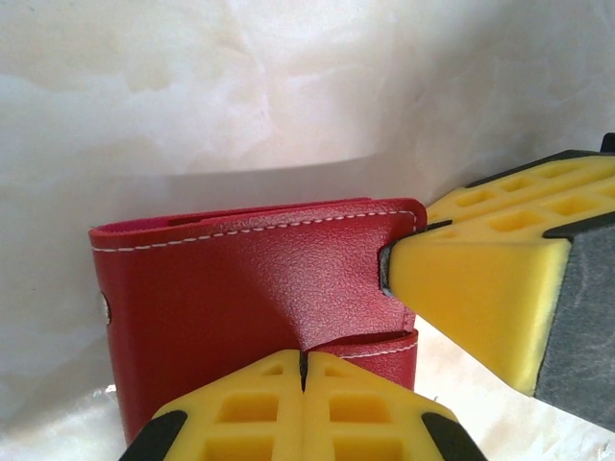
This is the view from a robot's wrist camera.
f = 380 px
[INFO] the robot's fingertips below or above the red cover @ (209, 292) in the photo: Below
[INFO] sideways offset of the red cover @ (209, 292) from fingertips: Left by 0.8 in
